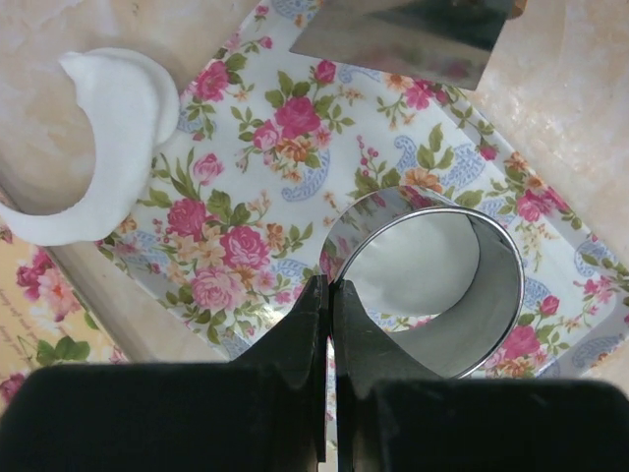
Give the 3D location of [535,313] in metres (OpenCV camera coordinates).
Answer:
(0.144, 0.050, 0.270)

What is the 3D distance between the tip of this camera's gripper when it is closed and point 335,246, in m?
0.016

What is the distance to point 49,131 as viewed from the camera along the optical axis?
266 mm

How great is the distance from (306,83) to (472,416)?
0.793 feet

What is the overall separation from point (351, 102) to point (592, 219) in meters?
0.168

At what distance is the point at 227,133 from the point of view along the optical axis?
0.845 ft

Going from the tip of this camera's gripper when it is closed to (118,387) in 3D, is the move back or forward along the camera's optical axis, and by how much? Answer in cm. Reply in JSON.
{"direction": "back", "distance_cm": 11.6}

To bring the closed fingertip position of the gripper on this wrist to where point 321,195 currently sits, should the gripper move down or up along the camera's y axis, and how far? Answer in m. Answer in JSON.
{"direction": "up", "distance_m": 0.044}

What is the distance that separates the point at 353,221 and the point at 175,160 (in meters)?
0.153

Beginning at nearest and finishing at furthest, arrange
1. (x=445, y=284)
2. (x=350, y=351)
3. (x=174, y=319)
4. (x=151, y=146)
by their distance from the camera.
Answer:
(x=350, y=351)
(x=445, y=284)
(x=151, y=146)
(x=174, y=319)

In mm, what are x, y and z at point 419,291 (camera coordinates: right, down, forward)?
(42, 22, 167)

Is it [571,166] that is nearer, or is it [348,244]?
[348,244]

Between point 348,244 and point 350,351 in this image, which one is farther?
point 348,244

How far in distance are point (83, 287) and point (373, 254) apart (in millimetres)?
218

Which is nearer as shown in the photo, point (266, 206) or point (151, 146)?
point (151, 146)

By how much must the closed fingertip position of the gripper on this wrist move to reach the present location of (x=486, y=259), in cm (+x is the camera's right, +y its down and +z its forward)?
(5.8, -1.1, 0.6)

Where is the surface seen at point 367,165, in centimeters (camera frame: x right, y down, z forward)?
(3.2, -4.2, 25.6)

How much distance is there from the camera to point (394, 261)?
160mm

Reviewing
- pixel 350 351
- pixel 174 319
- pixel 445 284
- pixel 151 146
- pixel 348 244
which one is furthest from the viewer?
pixel 174 319

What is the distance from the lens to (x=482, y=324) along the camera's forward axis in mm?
156

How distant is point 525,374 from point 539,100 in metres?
0.177

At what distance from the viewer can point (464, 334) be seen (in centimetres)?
16.0

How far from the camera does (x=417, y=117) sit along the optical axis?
0.819ft

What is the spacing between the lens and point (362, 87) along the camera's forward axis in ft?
0.813

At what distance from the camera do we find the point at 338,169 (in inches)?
10.15

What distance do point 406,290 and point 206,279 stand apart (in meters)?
0.153

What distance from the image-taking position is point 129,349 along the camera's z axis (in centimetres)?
29.3
